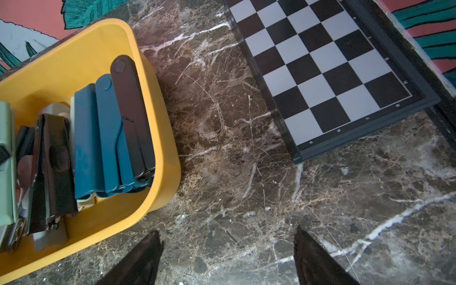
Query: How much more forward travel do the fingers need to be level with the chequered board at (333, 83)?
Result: roughly 11.3 centimetres
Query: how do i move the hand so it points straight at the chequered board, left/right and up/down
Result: right by 11.0 centimetres, up by 6.8 centimetres
